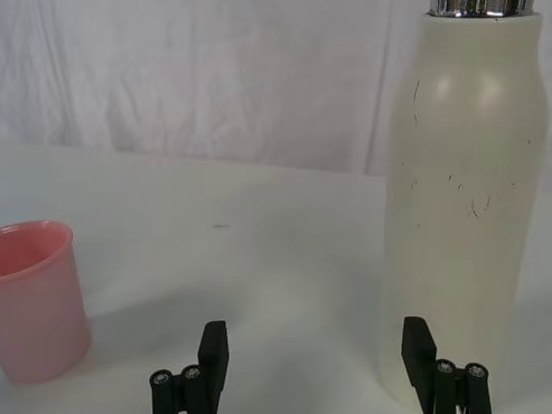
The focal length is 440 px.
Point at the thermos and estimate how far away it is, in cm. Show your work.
Pixel: (466, 184)
Endpoints: (388, 172), (537, 186)
Size in the image = sqrt((537 - 388)^2 + (186 - 172)^2) = 150 px
Real size: about 6.4 cm
Distance = focal length * real size / size in the image = 440 * 6.4 / 150 = 18.8 cm
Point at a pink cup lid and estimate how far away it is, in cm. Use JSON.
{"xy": [22, 299], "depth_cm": 24.5}
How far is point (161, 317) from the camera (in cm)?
32.5
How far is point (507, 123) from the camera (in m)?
0.17
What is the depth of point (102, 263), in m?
0.39
